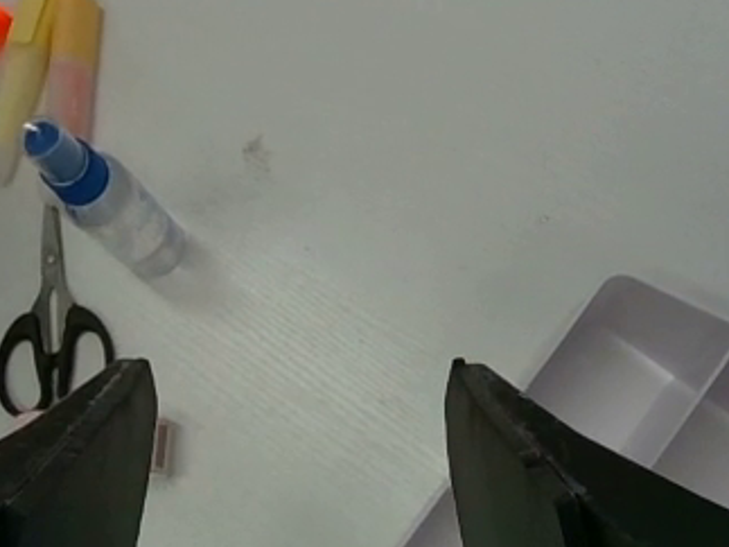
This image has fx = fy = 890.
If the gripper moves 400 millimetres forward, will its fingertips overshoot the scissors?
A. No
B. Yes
B

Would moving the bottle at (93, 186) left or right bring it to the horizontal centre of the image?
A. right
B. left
A

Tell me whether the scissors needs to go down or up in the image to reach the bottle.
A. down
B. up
B

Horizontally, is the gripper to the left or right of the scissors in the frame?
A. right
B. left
A

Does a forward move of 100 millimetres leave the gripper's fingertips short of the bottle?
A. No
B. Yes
B

